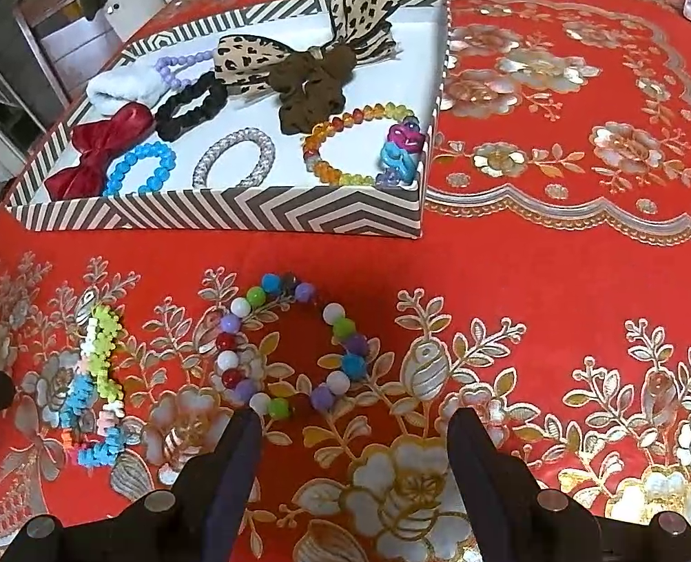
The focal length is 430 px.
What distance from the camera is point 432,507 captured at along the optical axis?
5.50 inches

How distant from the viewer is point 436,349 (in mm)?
171

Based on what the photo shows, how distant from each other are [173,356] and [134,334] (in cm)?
3.4

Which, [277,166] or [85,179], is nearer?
[277,166]

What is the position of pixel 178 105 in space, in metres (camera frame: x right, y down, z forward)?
(-0.138, -0.148, 0.316)

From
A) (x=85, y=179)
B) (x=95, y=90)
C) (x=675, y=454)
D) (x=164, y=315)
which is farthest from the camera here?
(x=95, y=90)

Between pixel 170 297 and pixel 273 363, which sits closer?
pixel 273 363

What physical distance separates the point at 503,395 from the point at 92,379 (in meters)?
0.209

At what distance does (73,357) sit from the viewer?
0.215 metres

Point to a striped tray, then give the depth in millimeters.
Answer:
(234, 214), 210 millimeters

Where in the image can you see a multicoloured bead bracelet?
(289, 349)

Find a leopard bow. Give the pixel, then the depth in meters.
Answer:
(275, 52), 0.275 meters

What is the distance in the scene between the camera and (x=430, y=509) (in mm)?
140

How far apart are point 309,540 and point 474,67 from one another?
0.297m

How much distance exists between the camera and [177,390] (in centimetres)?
18.8

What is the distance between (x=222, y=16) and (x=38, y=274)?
0.900ft

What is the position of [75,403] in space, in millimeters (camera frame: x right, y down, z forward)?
(-149, 64, 193)

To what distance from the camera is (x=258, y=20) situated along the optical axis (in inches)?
12.88

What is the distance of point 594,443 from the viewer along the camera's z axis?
0.136 metres

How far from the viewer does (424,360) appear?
170 mm
